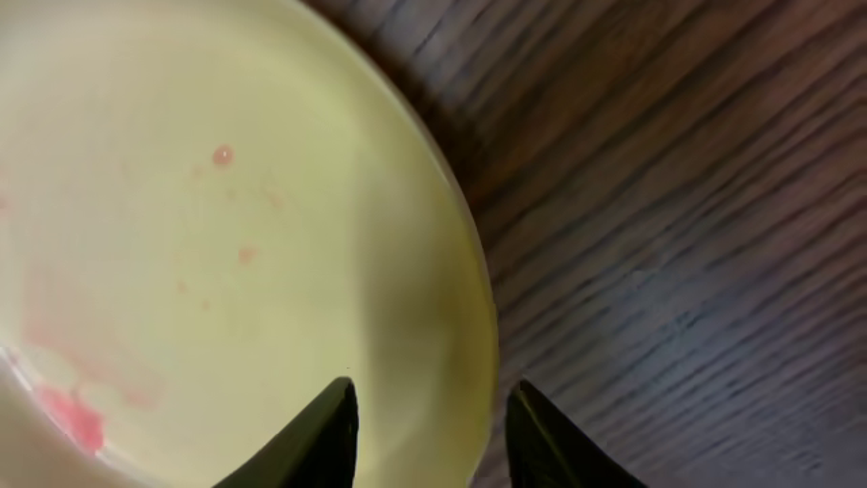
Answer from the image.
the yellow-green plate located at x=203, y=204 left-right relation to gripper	left
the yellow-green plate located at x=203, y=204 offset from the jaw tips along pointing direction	0.04 m
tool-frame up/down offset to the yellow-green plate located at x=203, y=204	up 0.03 m
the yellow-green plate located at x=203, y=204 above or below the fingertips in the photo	above
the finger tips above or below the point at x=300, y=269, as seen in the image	below
